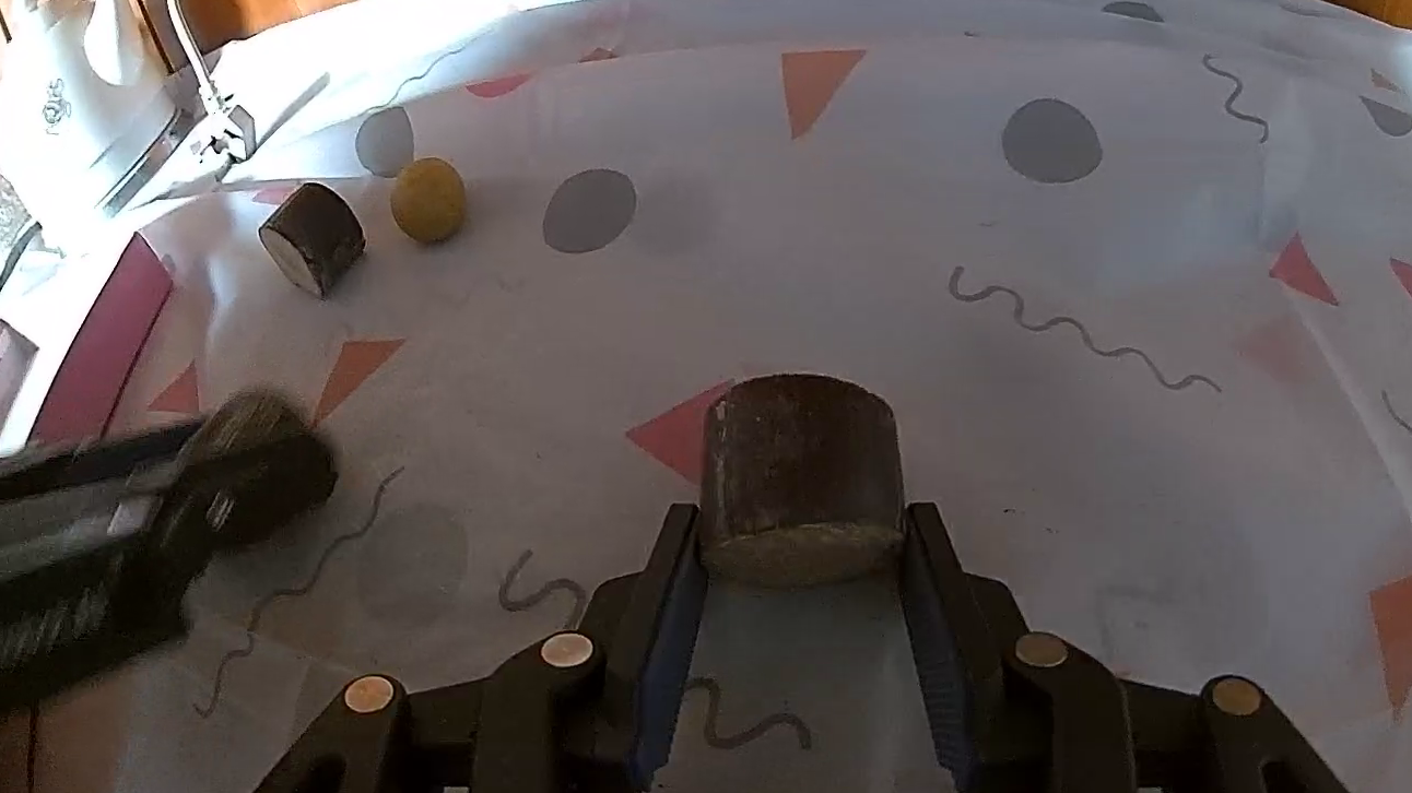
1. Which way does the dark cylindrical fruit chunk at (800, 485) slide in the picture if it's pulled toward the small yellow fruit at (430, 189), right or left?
left
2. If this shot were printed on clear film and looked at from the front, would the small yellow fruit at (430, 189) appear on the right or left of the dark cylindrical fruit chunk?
left
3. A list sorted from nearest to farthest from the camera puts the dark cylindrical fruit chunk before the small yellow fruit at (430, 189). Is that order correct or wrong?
correct
